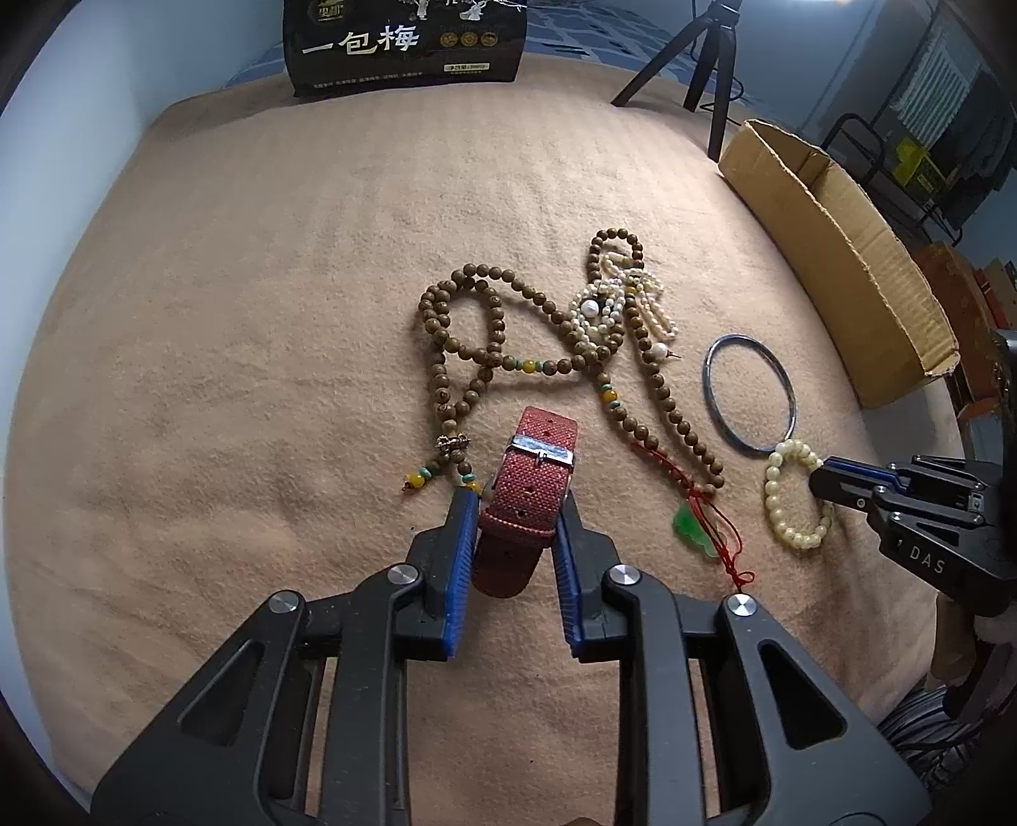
Q1. What is the position of the red woven watch expressed in the camera frame? Axes: x forward, y left, z up. Answer in millimeters.
A1. [103, -6, -22]

Q2. Estimate the offset from the camera to the green pendant in millimeters, expressed along x forward, y left, z up.
A2. [154, -78, -56]

